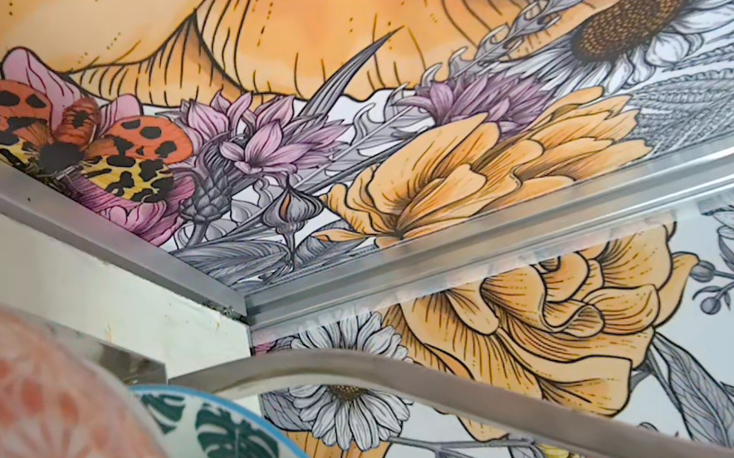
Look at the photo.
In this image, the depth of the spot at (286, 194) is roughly 40 centimetres.
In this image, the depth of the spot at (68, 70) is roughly 23 centimetres.
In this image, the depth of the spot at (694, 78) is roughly 42 centimetres.
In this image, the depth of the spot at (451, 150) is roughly 41 centimetres.
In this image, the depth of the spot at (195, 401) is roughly 14 centimetres.
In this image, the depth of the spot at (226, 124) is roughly 30 centimetres.
